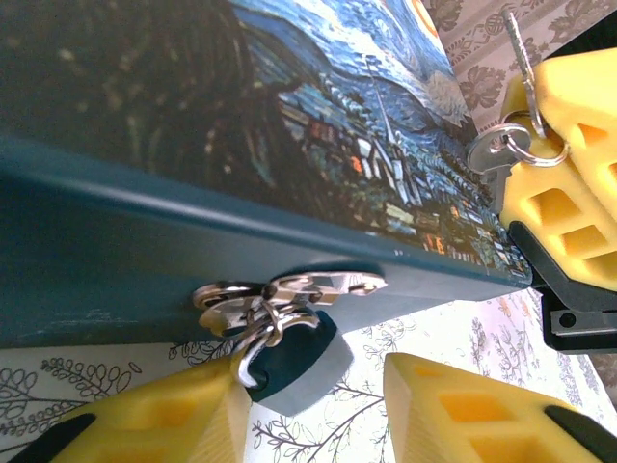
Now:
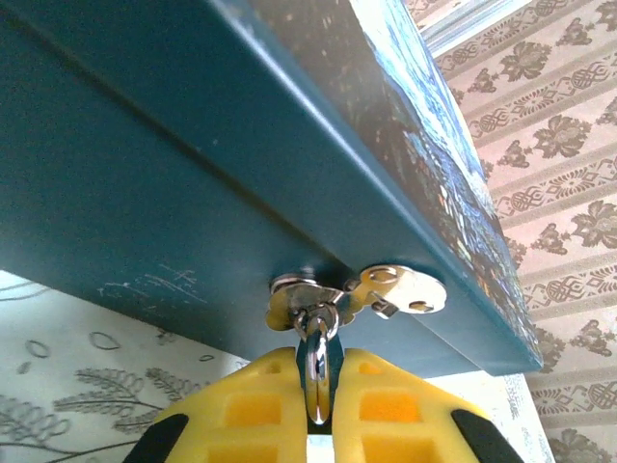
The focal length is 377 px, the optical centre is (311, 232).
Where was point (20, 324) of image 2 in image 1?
out of view
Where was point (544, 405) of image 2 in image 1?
hidden
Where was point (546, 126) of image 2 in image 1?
[563, 14]
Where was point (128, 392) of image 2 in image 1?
[17, 390]
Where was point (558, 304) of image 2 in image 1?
hidden
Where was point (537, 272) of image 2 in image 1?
hidden
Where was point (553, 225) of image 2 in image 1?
hidden
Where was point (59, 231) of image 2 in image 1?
out of view
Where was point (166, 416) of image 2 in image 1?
on the gripper
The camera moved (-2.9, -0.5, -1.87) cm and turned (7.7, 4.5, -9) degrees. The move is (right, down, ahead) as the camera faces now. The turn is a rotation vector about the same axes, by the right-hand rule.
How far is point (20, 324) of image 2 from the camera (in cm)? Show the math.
Same point in image 1: out of view, so can't triangulate
Estimated depth ≈ 7.3 cm
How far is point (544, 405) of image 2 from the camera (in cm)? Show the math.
Same point in image 1: hidden, so can't triangulate
Estimated depth ≈ 51.3 cm
